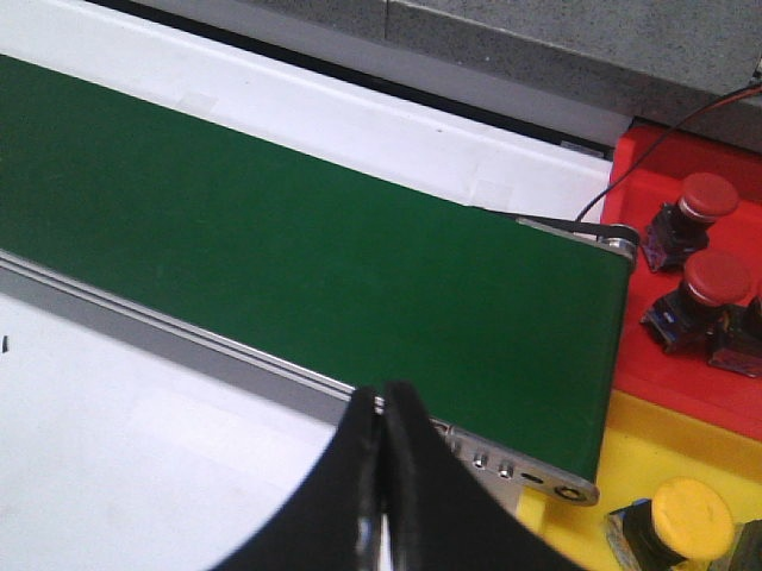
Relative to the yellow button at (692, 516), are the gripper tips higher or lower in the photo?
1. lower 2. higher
2.
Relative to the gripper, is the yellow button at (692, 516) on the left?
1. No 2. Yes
1.
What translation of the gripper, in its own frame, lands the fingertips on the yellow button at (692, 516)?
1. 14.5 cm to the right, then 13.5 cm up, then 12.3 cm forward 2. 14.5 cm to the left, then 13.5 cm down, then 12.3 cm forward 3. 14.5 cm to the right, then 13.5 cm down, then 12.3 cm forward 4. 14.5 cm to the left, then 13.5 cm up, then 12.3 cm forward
3.
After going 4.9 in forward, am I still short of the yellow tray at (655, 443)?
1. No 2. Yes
2.
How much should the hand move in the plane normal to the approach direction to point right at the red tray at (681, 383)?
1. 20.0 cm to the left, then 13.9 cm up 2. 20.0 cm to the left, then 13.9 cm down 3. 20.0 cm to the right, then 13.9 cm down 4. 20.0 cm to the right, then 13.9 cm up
3.
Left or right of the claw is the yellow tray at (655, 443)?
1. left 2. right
2.
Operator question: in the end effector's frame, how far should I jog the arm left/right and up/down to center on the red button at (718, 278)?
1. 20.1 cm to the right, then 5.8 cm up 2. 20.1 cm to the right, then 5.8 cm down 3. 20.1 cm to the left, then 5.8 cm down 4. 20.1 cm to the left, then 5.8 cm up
2.
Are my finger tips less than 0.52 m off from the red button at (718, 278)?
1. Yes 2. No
1.
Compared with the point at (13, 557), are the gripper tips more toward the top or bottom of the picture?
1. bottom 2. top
2.
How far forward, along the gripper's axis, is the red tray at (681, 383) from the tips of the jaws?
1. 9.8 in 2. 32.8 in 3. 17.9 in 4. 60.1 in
1.
